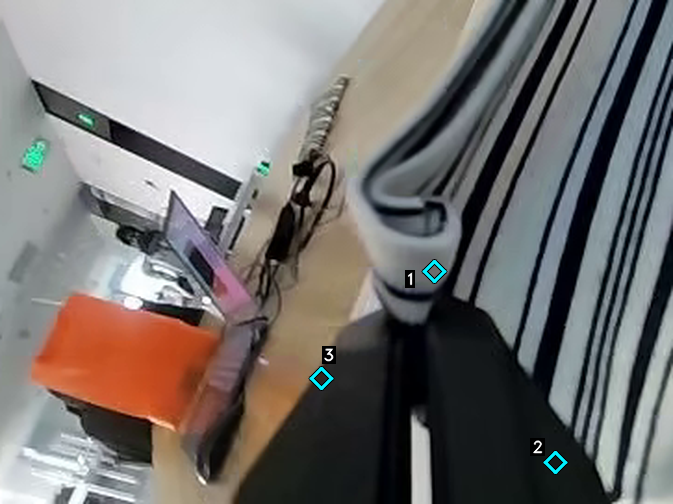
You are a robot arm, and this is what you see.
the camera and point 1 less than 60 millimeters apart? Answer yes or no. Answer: No.
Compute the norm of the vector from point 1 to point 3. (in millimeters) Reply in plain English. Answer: Somewhere around 23 millimeters.
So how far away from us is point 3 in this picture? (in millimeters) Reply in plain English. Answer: 73 millimeters, roughly.
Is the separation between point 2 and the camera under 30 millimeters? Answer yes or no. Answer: No.
